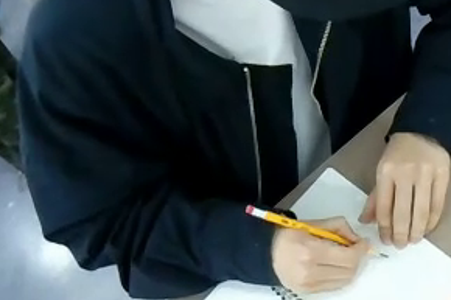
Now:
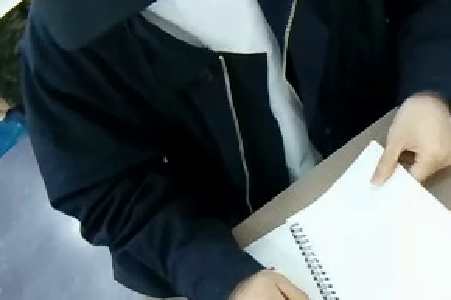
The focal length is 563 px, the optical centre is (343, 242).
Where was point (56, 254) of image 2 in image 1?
[29, 286]
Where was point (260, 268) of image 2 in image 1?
moved
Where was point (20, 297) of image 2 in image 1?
out of view
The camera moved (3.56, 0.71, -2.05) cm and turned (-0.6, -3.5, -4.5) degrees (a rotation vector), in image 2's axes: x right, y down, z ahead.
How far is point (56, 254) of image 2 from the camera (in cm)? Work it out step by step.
Match in image 1: (29, 286)
Lens distortion: too large to triangulate
Depth ≈ 183.6 cm
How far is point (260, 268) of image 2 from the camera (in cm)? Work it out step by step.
Match in image 1: it moved, so can't triangulate
Depth ≈ 58.8 cm
